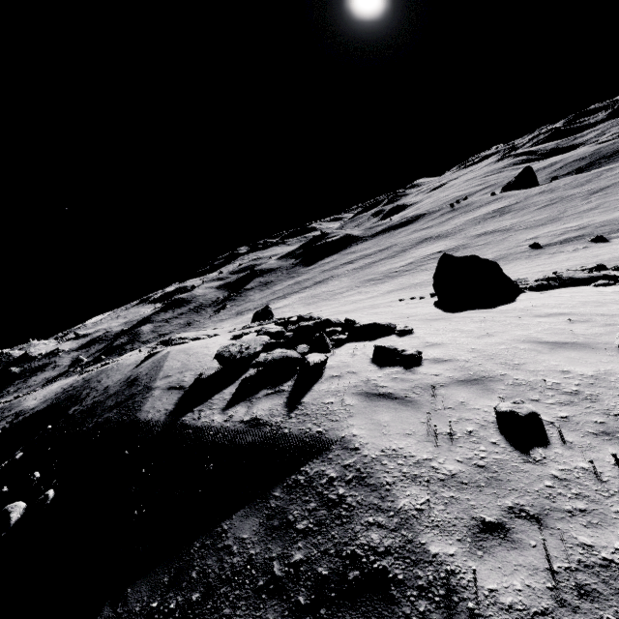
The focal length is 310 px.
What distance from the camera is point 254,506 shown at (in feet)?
14.4

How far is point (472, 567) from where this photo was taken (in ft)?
9.09

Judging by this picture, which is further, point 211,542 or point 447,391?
point 447,391

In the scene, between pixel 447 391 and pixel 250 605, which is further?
pixel 447 391

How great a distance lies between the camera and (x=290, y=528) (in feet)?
12.7

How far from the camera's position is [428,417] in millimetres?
4930

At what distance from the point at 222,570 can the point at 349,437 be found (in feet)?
7.51

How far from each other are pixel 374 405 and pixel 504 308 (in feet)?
25.7

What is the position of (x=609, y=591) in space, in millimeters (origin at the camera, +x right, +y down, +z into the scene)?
(2407, 2260, 2480)

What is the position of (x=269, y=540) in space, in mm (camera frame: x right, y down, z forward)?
(-499, 2871, 3852)

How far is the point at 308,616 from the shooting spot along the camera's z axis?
9.79ft

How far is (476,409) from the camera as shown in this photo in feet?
16.2

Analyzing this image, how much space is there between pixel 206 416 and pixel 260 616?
3.95 metres

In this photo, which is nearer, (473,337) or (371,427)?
(371,427)

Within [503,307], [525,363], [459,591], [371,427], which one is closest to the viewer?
[459,591]

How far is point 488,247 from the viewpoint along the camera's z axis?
1813 inches

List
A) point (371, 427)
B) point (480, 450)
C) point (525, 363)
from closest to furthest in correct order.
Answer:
1. point (480, 450)
2. point (371, 427)
3. point (525, 363)

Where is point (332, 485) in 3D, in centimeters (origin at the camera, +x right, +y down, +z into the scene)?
(31, 236, 416)

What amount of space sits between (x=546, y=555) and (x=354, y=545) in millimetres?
1786

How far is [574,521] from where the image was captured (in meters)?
3.03

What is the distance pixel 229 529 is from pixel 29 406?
33.1m

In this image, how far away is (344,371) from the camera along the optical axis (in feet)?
23.4

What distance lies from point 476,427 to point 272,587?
11.0 feet
